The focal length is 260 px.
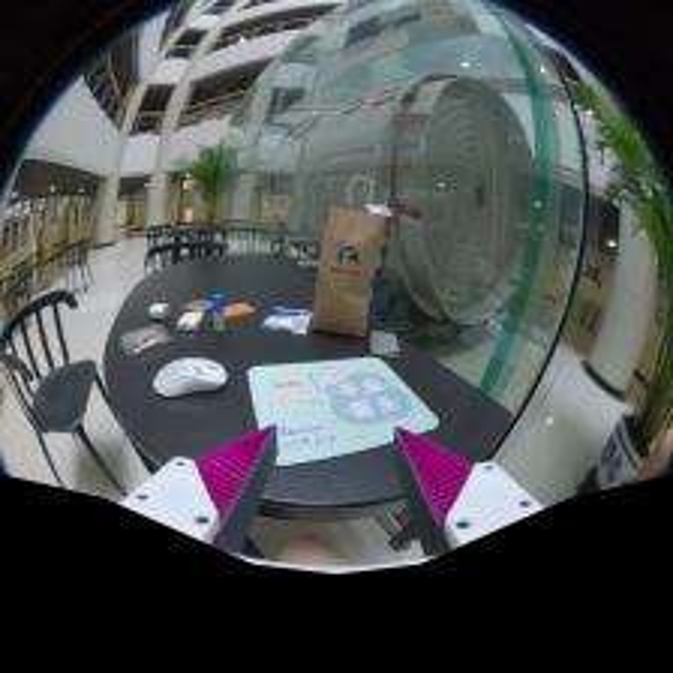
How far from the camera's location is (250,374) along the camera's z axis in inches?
16.92

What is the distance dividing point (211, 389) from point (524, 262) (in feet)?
1.956

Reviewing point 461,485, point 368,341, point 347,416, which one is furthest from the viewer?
point 368,341

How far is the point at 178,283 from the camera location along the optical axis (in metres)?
0.813

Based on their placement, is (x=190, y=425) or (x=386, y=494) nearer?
(x=386, y=494)

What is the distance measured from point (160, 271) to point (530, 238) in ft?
4.196

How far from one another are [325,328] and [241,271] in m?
0.626

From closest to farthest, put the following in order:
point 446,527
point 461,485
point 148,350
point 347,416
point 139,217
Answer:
point 446,527, point 461,485, point 347,416, point 148,350, point 139,217

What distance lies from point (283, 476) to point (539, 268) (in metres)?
0.529

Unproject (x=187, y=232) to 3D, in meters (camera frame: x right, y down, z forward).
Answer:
(-1.623, -1.116, 2.366)

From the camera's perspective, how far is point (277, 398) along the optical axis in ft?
1.266

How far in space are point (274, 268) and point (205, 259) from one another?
41.8 cm

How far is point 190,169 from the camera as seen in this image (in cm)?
343.3

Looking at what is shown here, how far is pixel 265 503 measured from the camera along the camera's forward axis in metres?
0.233

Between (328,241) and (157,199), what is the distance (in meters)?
7.009

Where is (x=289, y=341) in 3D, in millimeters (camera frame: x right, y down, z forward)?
(-101, 12, 561)

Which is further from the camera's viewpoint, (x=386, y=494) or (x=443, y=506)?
(x=386, y=494)

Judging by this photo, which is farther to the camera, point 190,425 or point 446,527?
point 190,425

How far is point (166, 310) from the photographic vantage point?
1.858 ft

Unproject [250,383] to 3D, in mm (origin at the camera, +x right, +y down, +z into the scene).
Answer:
(-140, 77, 407)

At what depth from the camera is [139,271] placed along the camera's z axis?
338.7cm

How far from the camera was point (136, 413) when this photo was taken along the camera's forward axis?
284 millimetres

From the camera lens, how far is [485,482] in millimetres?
84
